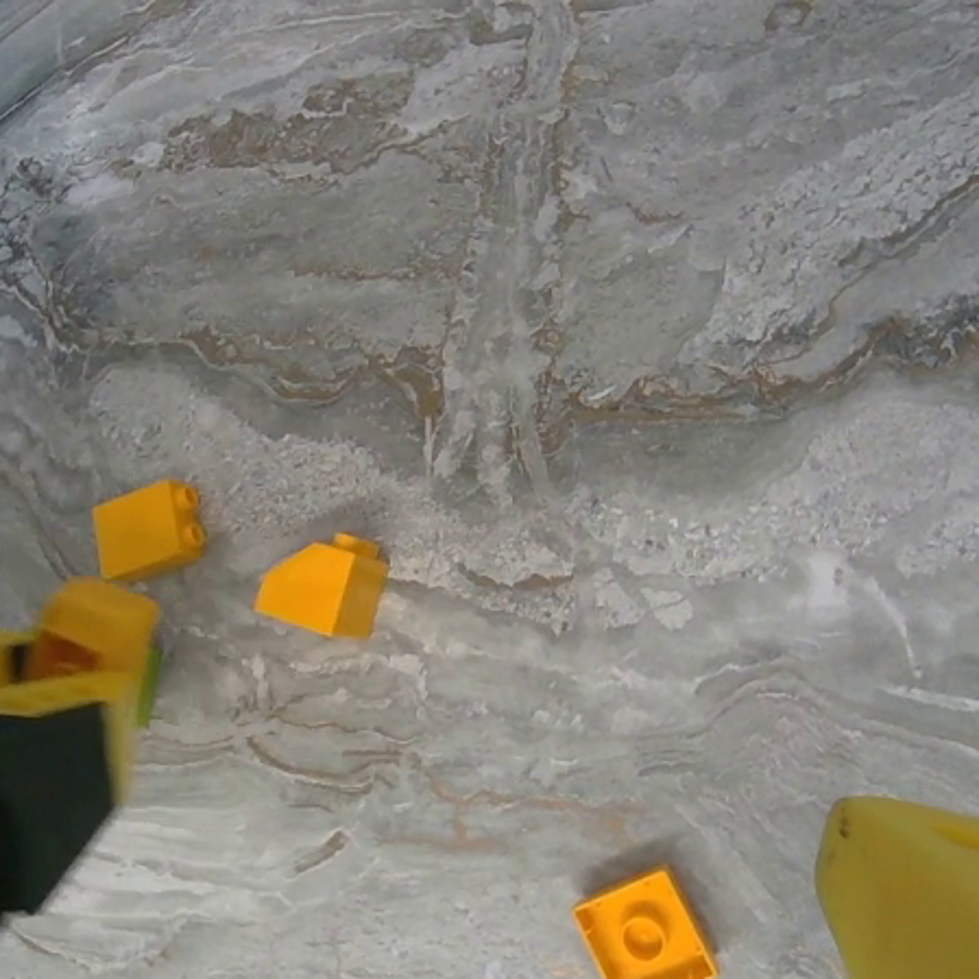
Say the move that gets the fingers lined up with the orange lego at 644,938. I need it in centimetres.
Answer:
right by 7.4 centimetres, then down by 14.7 centimetres
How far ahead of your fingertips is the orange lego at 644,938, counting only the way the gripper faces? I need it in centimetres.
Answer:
10.5 centimetres
